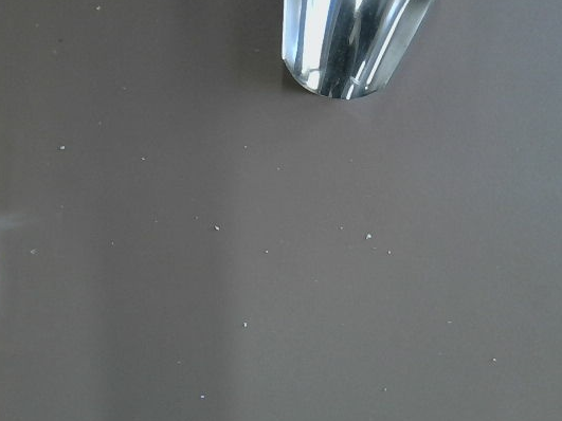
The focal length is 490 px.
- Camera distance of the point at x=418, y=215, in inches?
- 13.0 in
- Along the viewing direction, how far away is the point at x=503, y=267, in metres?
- 0.332 m
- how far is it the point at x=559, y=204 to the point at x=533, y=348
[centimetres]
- 9.9 cm
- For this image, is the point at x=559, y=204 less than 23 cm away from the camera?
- nope
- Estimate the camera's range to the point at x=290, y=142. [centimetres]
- 32.7 cm
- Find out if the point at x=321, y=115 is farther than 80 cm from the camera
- nope
